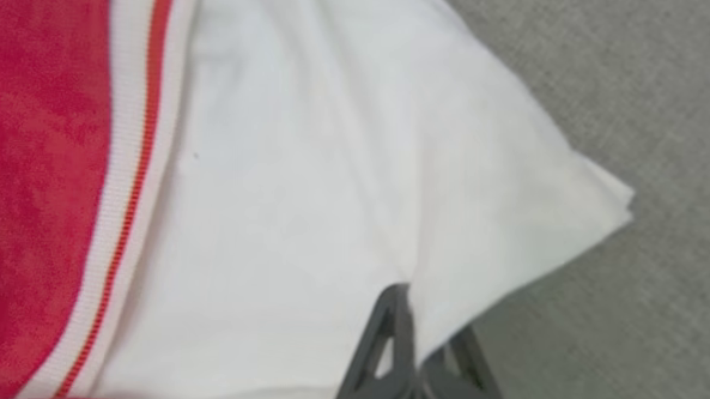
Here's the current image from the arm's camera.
which one closer to camera, pixel 675,173 or pixel 426,179?
Answer:
pixel 426,179
What's the 3D distance pixel 426,179 to pixel 601,203?
Answer:
about 3.8 cm
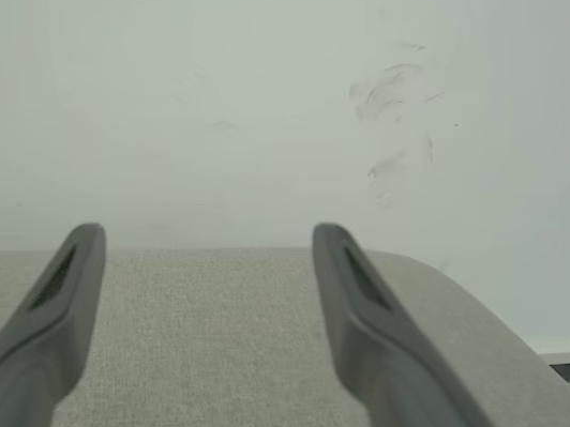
which one closer to camera, pixel 107,93 or pixel 499,341?
Answer:
pixel 499,341
What's the 3D distance pixel 344,322 to pixel 8,108?
Answer:
about 54.7 cm
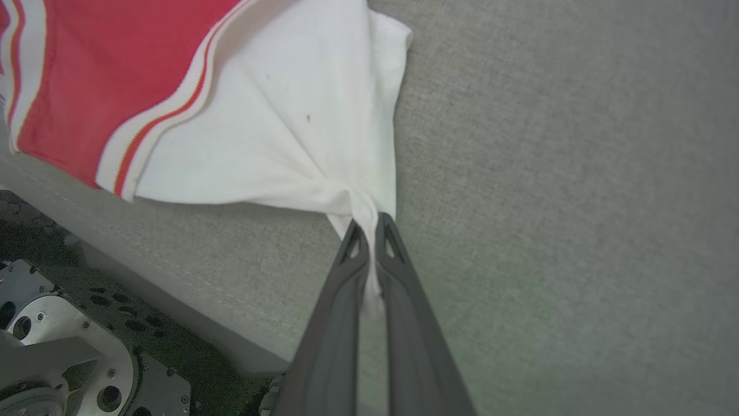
What's the 3D distance pixel 592,162 to pixel 608,91?
Answer:
about 3.7 cm
